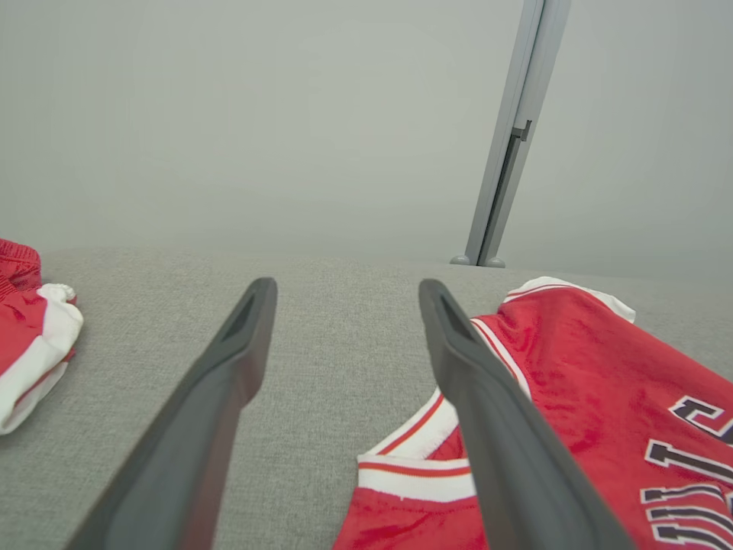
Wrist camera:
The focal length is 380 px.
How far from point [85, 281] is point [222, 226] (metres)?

0.381m

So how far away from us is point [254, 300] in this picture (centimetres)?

9.1cm

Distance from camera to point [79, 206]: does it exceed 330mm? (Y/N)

Y

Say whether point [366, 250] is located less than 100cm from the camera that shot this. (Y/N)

Y

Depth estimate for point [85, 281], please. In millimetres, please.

354mm

